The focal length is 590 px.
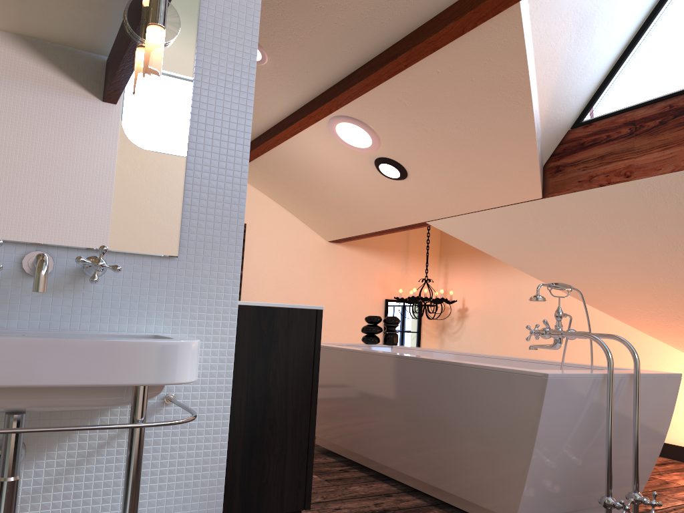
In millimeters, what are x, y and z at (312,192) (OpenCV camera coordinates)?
(-236, -711, 4809)

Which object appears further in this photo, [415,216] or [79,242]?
[415,216]

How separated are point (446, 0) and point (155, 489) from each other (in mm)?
2149

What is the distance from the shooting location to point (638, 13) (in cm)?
288

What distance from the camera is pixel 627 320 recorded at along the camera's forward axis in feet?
11.2

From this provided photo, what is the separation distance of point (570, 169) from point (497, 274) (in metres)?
2.34

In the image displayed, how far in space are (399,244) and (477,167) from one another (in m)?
2.62

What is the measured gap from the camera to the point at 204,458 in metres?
1.48

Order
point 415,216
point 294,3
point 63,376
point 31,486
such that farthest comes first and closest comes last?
point 415,216 > point 294,3 > point 31,486 > point 63,376

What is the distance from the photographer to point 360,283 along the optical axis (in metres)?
5.76

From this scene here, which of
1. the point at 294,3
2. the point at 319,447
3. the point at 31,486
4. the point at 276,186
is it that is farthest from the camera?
the point at 276,186

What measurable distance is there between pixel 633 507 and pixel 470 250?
3765 mm

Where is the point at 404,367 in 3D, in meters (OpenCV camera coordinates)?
(0.30, 0.42, 2.85)

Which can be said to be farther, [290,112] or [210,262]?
[290,112]

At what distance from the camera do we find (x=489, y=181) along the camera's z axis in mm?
3471

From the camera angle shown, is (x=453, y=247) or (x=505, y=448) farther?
(x=453, y=247)

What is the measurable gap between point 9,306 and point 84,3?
725mm

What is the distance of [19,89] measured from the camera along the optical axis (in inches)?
51.3

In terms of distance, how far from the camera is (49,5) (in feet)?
4.44

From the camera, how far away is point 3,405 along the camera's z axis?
3.38 feet

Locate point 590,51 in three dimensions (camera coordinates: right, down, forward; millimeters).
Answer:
(1219, -1122, 2907)

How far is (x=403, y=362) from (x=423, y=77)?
141 centimetres

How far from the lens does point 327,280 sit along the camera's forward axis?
5.59 metres
